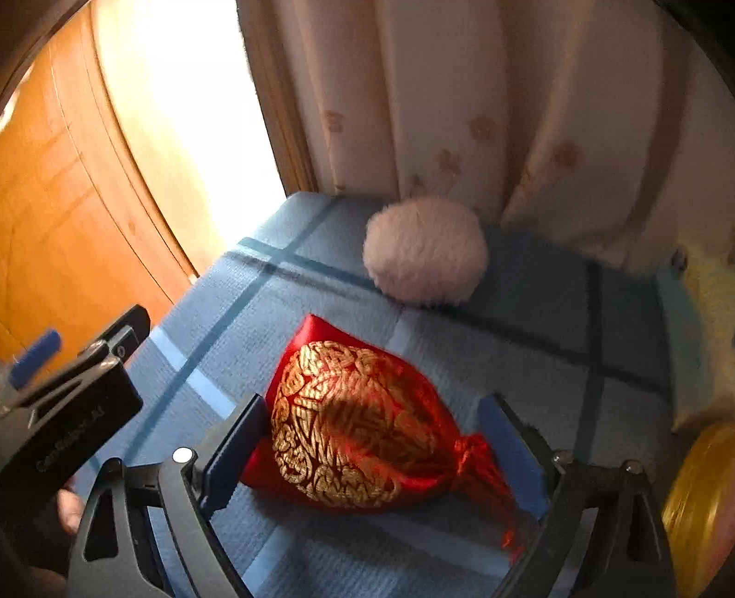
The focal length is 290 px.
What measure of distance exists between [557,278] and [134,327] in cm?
23.5

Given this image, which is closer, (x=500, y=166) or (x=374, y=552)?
(x=374, y=552)

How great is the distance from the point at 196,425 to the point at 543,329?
0.631ft

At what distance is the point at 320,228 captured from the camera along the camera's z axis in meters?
0.219

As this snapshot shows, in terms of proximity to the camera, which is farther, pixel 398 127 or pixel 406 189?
pixel 406 189

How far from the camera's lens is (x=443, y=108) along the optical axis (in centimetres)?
14.2

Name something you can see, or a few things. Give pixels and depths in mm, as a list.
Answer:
- blue checked bedspread (507, 369): 119 mm
- pale curtain (507, 115): 130 mm
- fluffy pink ball (426, 249): 138 mm

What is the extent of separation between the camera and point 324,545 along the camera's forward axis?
0.079 metres

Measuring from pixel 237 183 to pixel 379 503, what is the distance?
39.98 inches

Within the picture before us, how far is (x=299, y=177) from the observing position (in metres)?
0.308

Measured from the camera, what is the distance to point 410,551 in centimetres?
7.4

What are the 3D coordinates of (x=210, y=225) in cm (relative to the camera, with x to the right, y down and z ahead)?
(-62.8, -30.4, 99.5)

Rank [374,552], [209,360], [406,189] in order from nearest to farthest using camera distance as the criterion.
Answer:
[374,552], [209,360], [406,189]

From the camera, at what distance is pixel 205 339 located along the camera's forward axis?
0.527 ft

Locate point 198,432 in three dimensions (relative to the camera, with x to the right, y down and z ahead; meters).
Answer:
(-0.090, 0.068, 0.118)

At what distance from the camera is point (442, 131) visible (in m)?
0.156

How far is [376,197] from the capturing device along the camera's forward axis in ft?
0.752

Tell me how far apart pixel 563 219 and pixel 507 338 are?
0.107m
